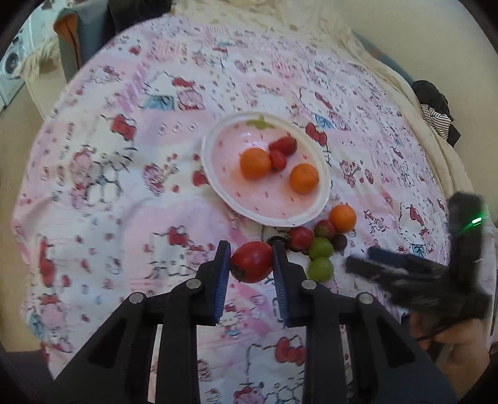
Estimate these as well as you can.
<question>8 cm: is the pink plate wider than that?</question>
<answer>Yes</answer>
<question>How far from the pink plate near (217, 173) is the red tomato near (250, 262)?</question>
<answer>Approx. 15.5 cm</answer>
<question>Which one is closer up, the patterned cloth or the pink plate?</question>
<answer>The patterned cloth</answer>
